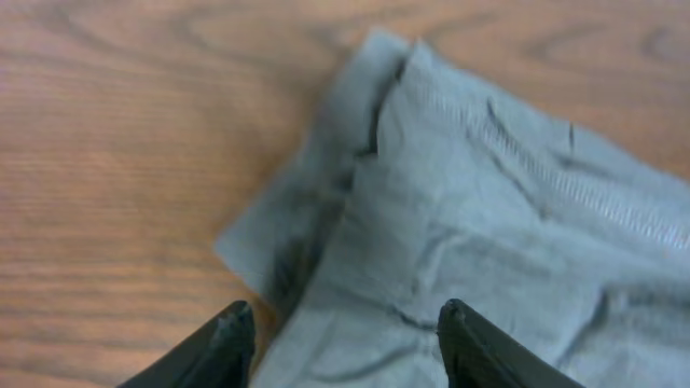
(1) Is the grey cloth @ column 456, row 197 less than 36 cm from the gripper's fingertips? Return a boolean.
Solution: True
